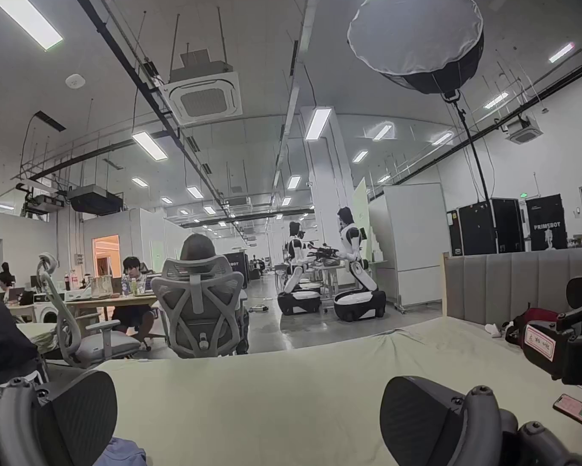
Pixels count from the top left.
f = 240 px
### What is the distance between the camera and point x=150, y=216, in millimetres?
6536 millimetres.

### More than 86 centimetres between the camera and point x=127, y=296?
Yes.

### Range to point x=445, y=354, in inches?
30.5 inches.

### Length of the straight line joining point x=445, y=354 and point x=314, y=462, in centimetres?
70.4 centimetres.

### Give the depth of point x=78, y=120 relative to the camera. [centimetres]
402.8 centimetres.

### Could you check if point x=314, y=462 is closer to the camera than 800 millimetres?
Yes.

